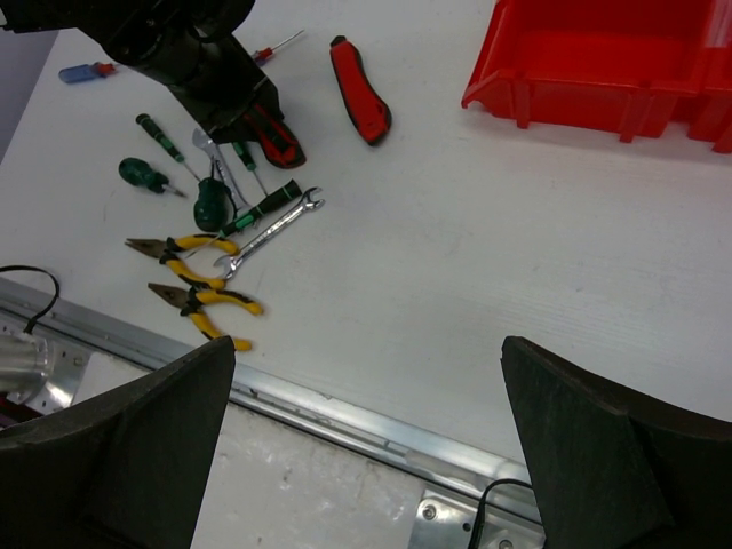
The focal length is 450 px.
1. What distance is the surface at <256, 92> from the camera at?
42.3 cm.
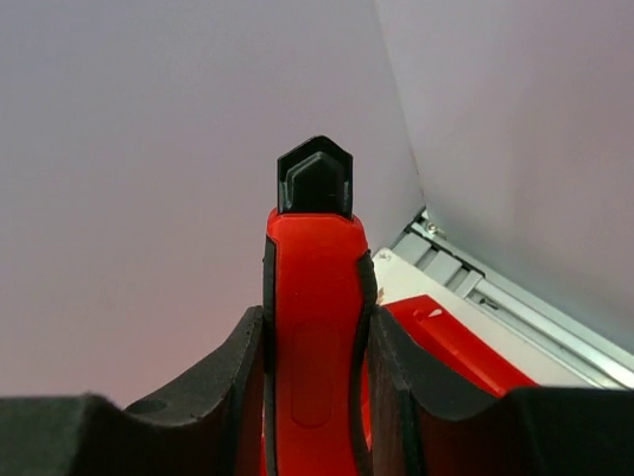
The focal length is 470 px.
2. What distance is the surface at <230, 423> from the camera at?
8.2 cm.
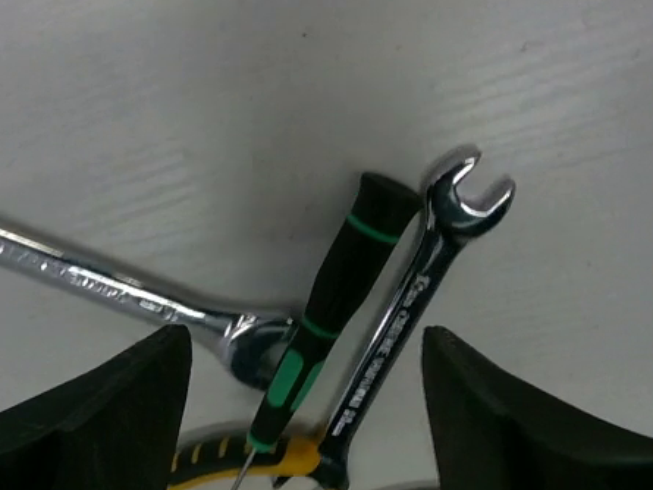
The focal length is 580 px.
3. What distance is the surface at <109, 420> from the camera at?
9.3 cm.
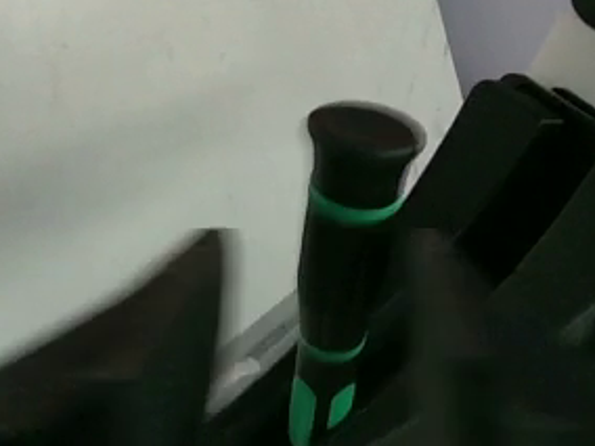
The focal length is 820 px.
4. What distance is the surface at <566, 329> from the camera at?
17.1 cm.
